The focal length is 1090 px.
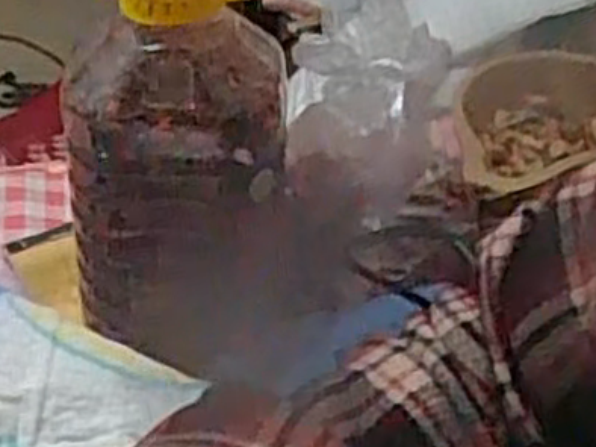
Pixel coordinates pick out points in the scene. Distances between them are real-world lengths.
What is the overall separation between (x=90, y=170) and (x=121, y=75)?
0.056 metres

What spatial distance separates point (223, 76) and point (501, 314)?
36.4 centimetres

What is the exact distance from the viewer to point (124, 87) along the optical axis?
593mm

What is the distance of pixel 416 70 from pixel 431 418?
1.231 feet

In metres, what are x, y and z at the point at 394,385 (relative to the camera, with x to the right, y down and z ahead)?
(0.026, 0.045, 0.315)

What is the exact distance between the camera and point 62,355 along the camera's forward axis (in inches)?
15.70

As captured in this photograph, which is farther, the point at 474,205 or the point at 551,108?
the point at 551,108

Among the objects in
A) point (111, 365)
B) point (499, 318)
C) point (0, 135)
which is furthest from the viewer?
point (0, 135)

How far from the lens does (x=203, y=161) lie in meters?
0.600

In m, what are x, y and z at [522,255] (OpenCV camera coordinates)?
(0.064, 0.009, 0.325)

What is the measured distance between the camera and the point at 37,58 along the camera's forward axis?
252.2cm

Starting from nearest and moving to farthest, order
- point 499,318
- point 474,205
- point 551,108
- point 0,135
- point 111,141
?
point 499,318 < point 111,141 < point 474,205 < point 551,108 < point 0,135

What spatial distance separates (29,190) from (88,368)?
1.393ft

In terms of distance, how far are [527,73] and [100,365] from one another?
555 millimetres

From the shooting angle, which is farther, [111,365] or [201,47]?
[201,47]

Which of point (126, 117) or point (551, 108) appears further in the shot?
point (551, 108)

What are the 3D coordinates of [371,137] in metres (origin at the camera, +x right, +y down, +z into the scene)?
(0.042, -0.050, 0.630)

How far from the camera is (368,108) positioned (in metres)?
0.675

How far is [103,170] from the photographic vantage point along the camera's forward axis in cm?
59.5

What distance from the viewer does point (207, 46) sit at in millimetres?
633

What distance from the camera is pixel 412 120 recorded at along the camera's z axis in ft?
2.069

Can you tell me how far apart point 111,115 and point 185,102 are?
0.140 ft

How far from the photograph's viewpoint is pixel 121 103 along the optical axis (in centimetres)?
58.7
